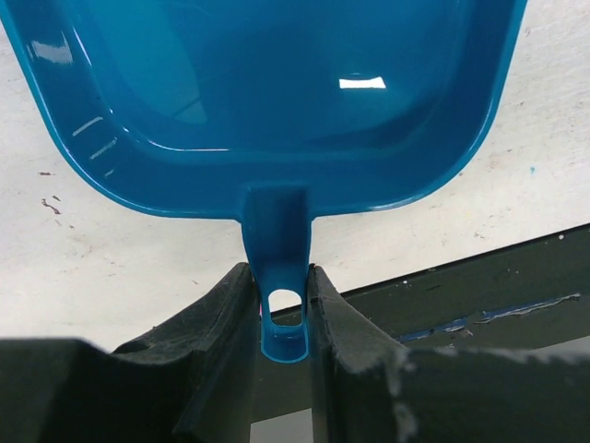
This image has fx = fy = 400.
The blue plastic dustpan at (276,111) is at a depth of 13.8 centimeters.
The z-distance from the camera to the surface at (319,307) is 9.9 centimeters.
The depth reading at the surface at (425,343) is 27.2 centimeters.
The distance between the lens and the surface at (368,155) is 15.1 centimeters.
